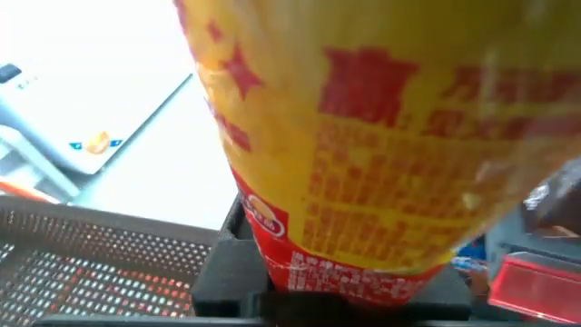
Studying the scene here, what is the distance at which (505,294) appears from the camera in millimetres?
214

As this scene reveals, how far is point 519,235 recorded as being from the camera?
0.214 m

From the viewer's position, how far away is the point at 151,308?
358mm

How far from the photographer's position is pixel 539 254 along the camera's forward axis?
205 mm

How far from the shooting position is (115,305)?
14.48 inches

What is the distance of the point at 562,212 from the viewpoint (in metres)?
0.190
